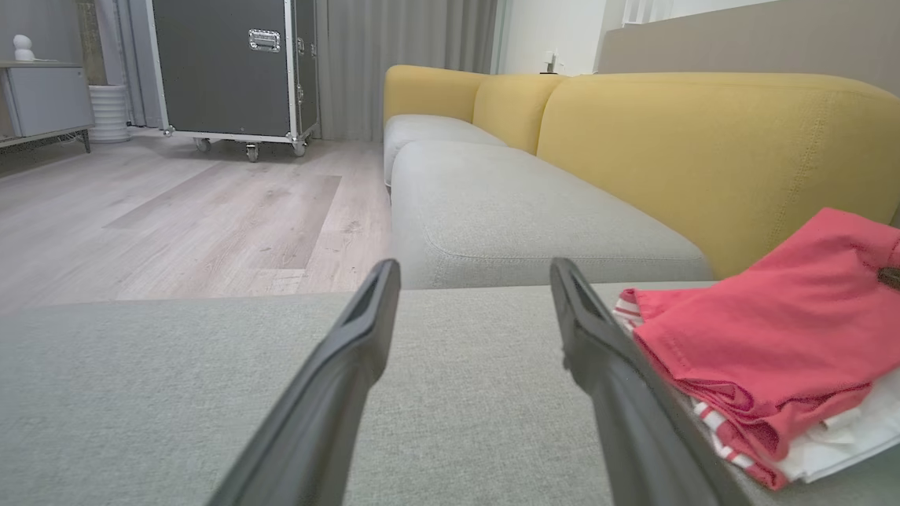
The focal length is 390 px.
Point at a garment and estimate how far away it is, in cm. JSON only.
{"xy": [774, 343], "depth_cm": 25.0}
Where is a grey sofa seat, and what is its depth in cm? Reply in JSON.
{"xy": [494, 212], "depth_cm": 70.7}
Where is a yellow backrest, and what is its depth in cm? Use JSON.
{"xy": [732, 151], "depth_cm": 73.3}
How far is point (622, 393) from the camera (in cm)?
6.7
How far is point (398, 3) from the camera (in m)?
3.178
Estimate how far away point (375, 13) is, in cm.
316.8
